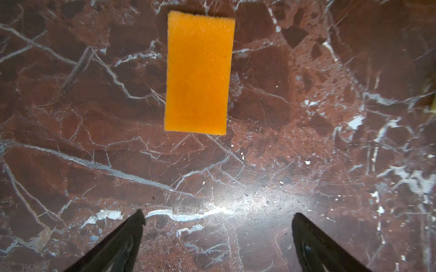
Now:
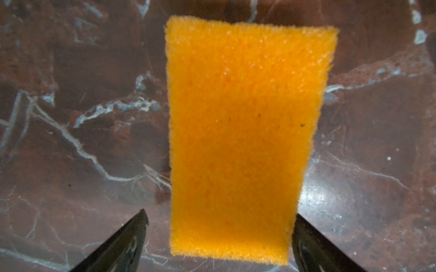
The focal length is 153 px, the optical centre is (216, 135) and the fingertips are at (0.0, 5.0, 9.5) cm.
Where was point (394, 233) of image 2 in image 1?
[288, 131]
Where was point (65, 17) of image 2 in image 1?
[119, 12]
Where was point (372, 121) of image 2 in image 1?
[265, 67]
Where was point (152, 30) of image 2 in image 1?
[160, 20]
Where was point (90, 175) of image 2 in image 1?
[119, 95]
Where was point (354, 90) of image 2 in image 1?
[254, 51]
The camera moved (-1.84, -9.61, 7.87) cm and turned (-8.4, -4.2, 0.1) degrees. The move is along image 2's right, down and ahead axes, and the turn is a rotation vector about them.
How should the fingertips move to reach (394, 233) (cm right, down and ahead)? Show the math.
In image 1: (288, 131)
Lens distortion: small
Corrected for the turn = (288, 131) rotated by (8.4, 4.2, -0.1) degrees = (303, 108)
Disparity in y = 108 - 233 = -125 px
Pixels from centre = 108 - 135 = -27 px
Depth = (focal length * move down - pixels from centre * move ahead) / disparity = (153 * (-9.61) - (-27) * 7.87) / (-125) = (-1470.33 - (-212.49)) / (-125) = -1257.84 / (-125) = 10.1 cm
Right of the camera ~ 11.8 cm
Down from the camera ~ 6.1 cm
Offset = (right, down, depth) - fingertips = (11.8, 6.1, 10.1) - (0.0, 5.0, 9.5) = (11.8, 1.1, 0.6) cm
Between the fingers? no
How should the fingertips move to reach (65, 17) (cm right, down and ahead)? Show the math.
In image 1: (119, 12)
Lens distortion: small
Corrected for the turn = (119, 12) rotated by (8.4, 4.2, -0.1) degrees = (122, -23)
Disparity in x = 122 - 65 = 57 px
Pixels from centre = 122 - 216 = -94 px
Depth = (focal length * move right - pixels from centre * move ahead) / disparity = (153 * (-1.84) - (-94) * 7.87) / 57 = (-281.52 - (-739.78)) / 57 = 458.26 / 57 = 8.0 cm
Right of the camera ~ -8.0 cm
Down from the camera ~ -5.8 cm
Offset = (right, down, depth) - fingertips = (-8.0, -5.8, 8.0) - (0.0, 5.0, 9.5) = (-8.0, -10.8, -1.5) cm
Between the fingers? no
